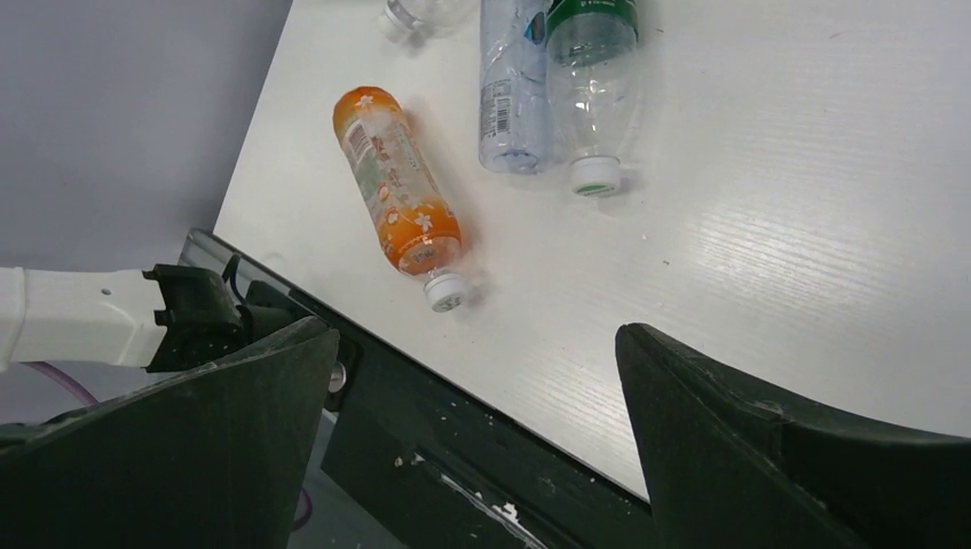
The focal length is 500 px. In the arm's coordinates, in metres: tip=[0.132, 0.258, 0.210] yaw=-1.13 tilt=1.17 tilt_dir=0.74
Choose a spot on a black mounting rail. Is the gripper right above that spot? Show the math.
Black mounting rail: at (457, 446)
Where the gripper would land: (656, 354)
Gap right in the picture ≈ -0.157 m
Gap up in the picture ≈ -0.070 m
Picture right, in the arm's axes = (cos(yaw), sin(yaw)) = (cos(-1.13), sin(-1.13)) = (0.427, -0.904)
Picture up, in the arm's axes = (-sin(yaw), cos(yaw)) = (0.904, 0.427)
Move = gap right × picture right + gap up × picture up = -0.157 × (0.427, -0.904) + (-0.070) × (0.904, 0.427) = (-0.130, 0.112) m
Goal = tip + move = (0.132, 0.258) + (-0.130, 0.112) = (0.002, 0.370) m
Length of the move = √((-0.130)² + 0.112²) = 0.172 m
Lined up (within 0.02 m)? 0.172 ≥ 0.02, so no
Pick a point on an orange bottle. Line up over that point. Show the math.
Orange bottle: at (394, 206)
Where the gripper would land: (656, 354)
Gap right in the picture ≈ -0.174 m
Gap up in the picture ≈ 0.113 m
Picture right, in the arm's axes = (cos(yaw), sin(yaw)) = (cos(-1.13), sin(-1.13)) = (0.427, -0.904)
Picture up, in the arm's axes = (-sin(yaw), cos(yaw)) = (0.904, 0.427)
Move = gap right × picture right + gap up × picture up = -0.174 × (0.427, -0.904) + 0.113 × (0.904, 0.427) = (0.028, 0.206) m
Goal = tip + move = (0.132, 0.258) + (0.028, 0.206) = (0.160, 0.464) m
Length of the move = √(0.028² + 0.206²) = 0.208 m
Lined up already (within 0.02 m)? 0.208 ≥ 0.02, so no
